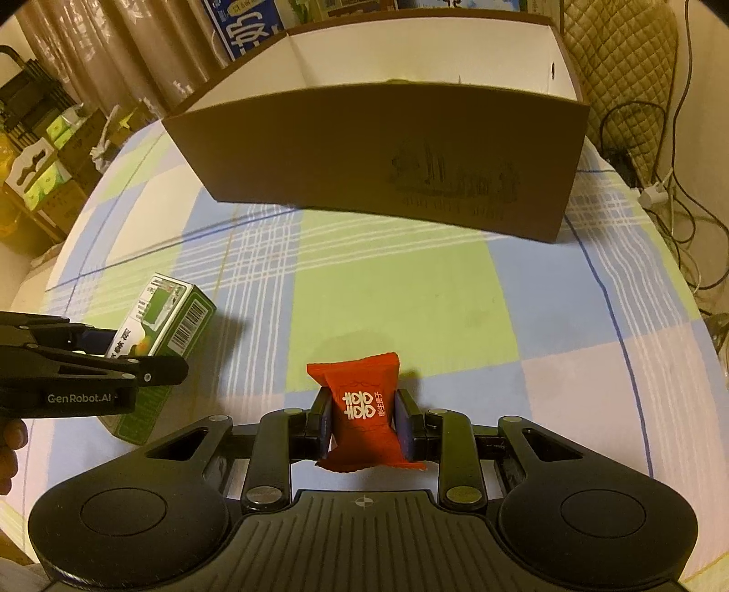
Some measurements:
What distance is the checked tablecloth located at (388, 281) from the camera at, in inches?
9.4
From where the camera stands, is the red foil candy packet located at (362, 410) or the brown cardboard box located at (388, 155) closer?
red foil candy packet
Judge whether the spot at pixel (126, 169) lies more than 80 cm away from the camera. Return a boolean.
False
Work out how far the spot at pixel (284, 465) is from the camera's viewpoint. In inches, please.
2.7
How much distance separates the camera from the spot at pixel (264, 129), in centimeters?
22.2
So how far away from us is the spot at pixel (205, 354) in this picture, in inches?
9.6
